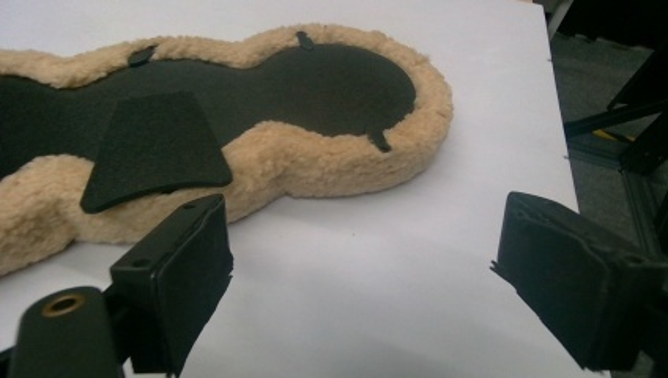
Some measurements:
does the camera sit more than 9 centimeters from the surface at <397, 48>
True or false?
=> True
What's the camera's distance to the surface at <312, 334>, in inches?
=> 5.0 inches
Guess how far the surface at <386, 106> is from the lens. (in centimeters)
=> 17.7 centimeters
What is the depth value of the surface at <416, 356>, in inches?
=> 4.9 inches
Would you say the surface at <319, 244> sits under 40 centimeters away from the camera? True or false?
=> True
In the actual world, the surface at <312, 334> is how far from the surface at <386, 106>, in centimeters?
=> 11.5 centimeters
